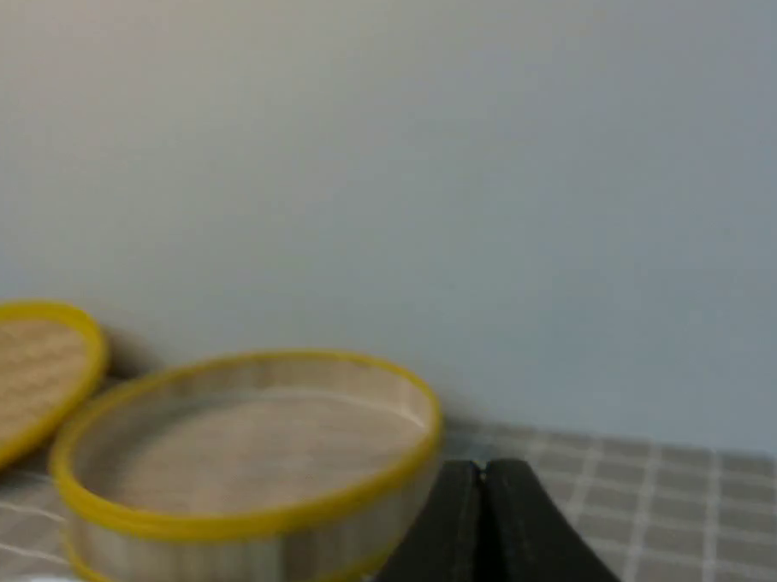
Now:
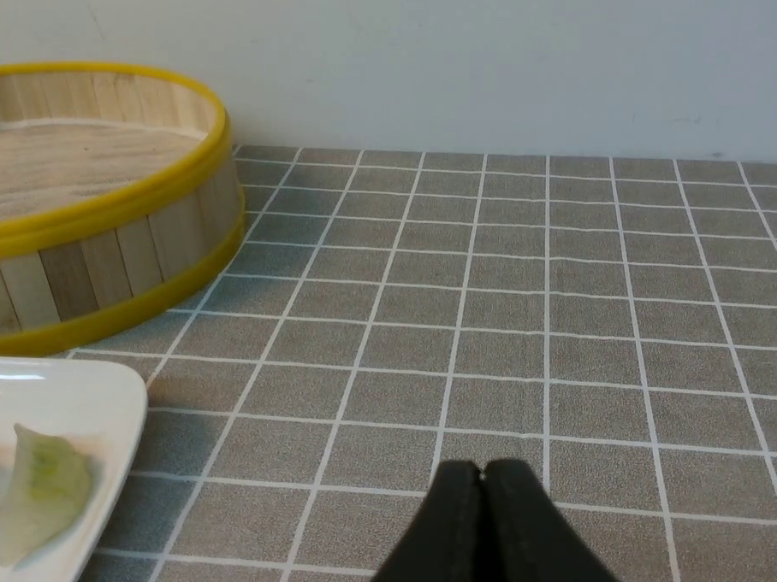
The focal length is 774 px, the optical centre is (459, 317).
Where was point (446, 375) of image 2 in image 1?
out of view
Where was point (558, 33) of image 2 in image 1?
[725, 349]
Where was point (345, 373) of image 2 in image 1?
out of view
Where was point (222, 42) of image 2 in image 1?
[434, 337]
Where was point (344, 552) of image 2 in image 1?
out of view
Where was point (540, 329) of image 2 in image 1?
out of view
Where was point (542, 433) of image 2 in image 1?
out of view
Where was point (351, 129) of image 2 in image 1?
[534, 411]
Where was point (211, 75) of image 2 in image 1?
[422, 361]
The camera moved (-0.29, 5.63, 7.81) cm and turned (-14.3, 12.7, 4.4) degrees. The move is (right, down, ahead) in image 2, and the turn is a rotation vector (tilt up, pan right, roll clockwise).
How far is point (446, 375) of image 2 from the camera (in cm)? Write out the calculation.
Same point in image 1: out of view, so can't triangulate
Depth by eye ≈ 37.0 cm
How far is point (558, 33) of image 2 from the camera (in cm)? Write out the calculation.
Same point in image 1: (725, 349)
Lens distortion: small
With the camera's turn undone = (725, 349) rotated by (14.3, -12.7, -4.4) degrees = (542, 142)
Disparity in y = 142 - 33 = 109 px
Pixels from centre = 142 - 317 = -175 px
Depth = (focal length × move down - pixels from centre × move ahead) / disparity = (774 × 5.63 - (-175) × 7.81) / 109 = (4357.62 - (-1366.75)) / 109 = 5724.37 / 109 = 52.5 cm
